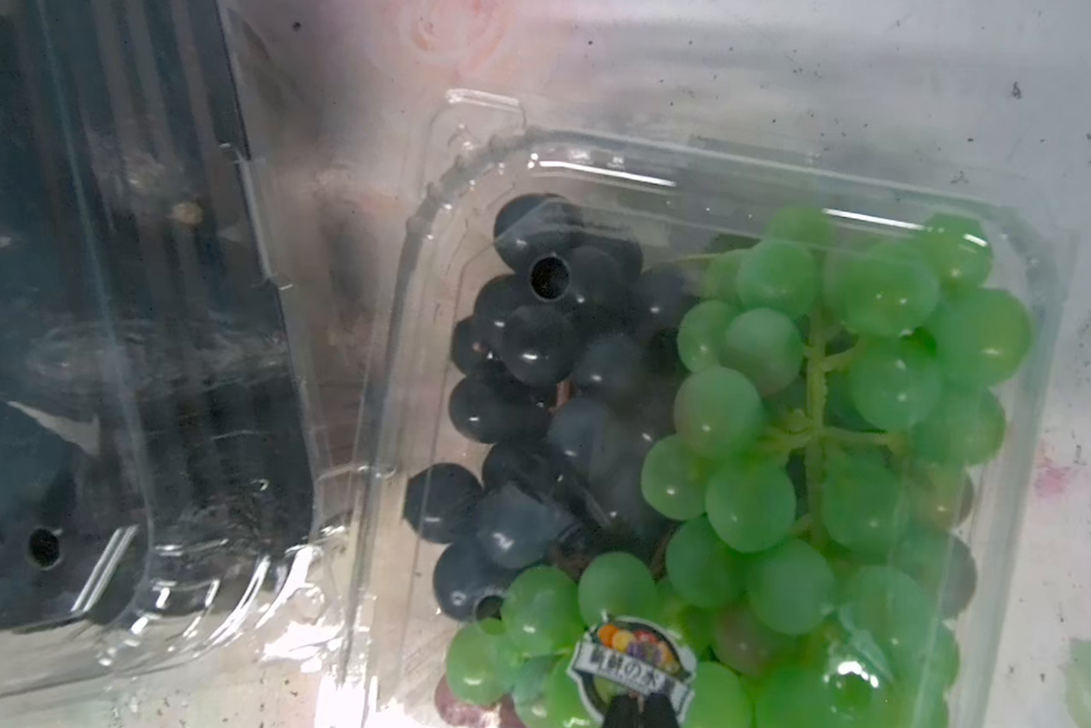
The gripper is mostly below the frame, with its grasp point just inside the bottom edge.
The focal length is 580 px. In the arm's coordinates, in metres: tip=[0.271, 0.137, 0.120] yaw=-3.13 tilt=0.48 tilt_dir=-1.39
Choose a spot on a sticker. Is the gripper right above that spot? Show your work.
Sticker: at (636, 659)
Spot straight below the gripper: (638, 666)
Gap right in the picture: about -0.001 m
Gap up in the picture: about 0.001 m
Picture right, in the arm's axes = (cos(yaw), sin(yaw)) = (cos(-3.13), sin(-3.13)) = (-1.000, -0.012)
Picture up, in the arm's axes = (-sin(yaw), cos(yaw)) = (0.012, -1.000)
Move = gap right * picture right + gap up * picture up = -0.001 * (-1.000, -0.012) + 0.001 * (0.012, -1.000) = (0.001, -0.001) m
Goal = tip + move = (0.271, 0.137) + (0.001, -0.001) = (0.272, 0.136) m
Distance to move = sqrt(0.001^2 + (-0.001)^2) = 0.001 m
Lined up (within 0.02 m)? 0.001 < 0.02, so yes
